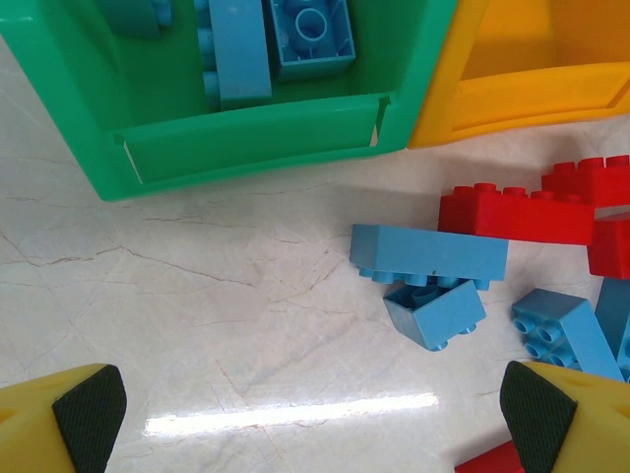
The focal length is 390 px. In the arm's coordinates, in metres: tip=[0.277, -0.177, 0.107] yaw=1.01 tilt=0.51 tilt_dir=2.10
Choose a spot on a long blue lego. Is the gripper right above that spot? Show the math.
Long blue lego: pixel (388, 253)
Where the gripper would land: (262, 312)
Offset right in the picture ~ 0.048 m
Offset up in the picture ~ 0.028 m
Picture right, in the arm's axes = (cos(yaw), sin(yaw)) = (cos(1.01), sin(1.01)) = (0.532, 0.847)
Picture up, in the arm's axes = (-sin(yaw), cos(yaw)) = (-0.847, 0.532)
Move = offset right * picture right + offset up * picture up = 0.048 * (0.532, 0.847) + 0.028 * (-0.847, 0.532) = (0.002, 0.056) m
Target = tip + move = (0.277, -0.177) + (0.002, 0.056) = (0.279, -0.121) m
Distance to move = sqrt(0.002**2 + 0.056**2) = 0.056 m
Lined up (within 0.02 m)? 0.056 >= 0.02, so no
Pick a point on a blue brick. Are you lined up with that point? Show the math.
Blue brick: pixel (429, 314)
Where the gripper would land: (262, 312)
Offset right in the picture ~ 0.068 m
Offset up in the picture ~ 0.001 m
Picture right, in the arm's axes = (cos(yaw), sin(yaw)) = (cos(1.01), sin(1.01)) = (0.532, 0.847)
Picture up, in the arm's axes = (-sin(yaw), cos(yaw)) = (-0.847, 0.532)
Move = offset right * picture right + offset up * picture up = 0.068 * (0.532, 0.847) + 0.001 * (-0.847, 0.532) = (0.035, 0.058) m
Target = tip + move = (0.277, -0.177) + (0.035, 0.058) = (0.312, -0.119) m
Distance to move = sqrt(0.035**2 + 0.058**2) = 0.068 m
Lined up (within 0.02 m)? 0.068 >= 0.02, so no
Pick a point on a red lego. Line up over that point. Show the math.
Red lego: pixel (479, 211)
Where the gripper would land: (262, 312)
Offset right in the picture ~ 0.092 m
Offset up in the picture ~ 0.046 m
Picture right, in the arm's axes = (cos(yaw), sin(yaw)) = (cos(1.01), sin(1.01)) = (0.532, 0.847)
Picture up, in the arm's axes = (-sin(yaw), cos(yaw)) = (-0.847, 0.532)
Move = offset right * picture right + offset up * picture up = 0.092 * (0.532, 0.847) + 0.046 * (-0.847, 0.532) = (0.010, 0.102) m
Target = tip + move = (0.277, -0.177) + (0.010, 0.102) = (0.287, -0.075) m
Distance to move = sqrt(0.010**2 + 0.102**2) = 0.102 m
Lined up before moving (within 0.02 m)? 0.102 >= 0.02, so no
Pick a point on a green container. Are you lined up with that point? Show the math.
Green container: pixel (125, 101)
Where the gripper would land: (262, 312)
Offset right in the picture ~ -0.056 m
Offset up in the picture ~ 0.091 m
Picture right, in the arm's axes = (cos(yaw), sin(yaw)) = (cos(1.01), sin(1.01)) = (0.532, 0.847)
Picture up, in the arm's axes = (-sin(yaw), cos(yaw)) = (-0.847, 0.532)
Move = offset right * picture right + offset up * picture up = -0.056 * (0.532, 0.847) + 0.091 * (-0.847, 0.532) = (-0.107, 0.001) m
Target = tip + move = (0.277, -0.177) + (-0.107, 0.001) = (0.170, -0.176) m
Distance to move = sqrt((-0.107)**2 + 0.001**2) = 0.107 m
Lined up (within 0.02 m)? 0.107 >= 0.02, so no
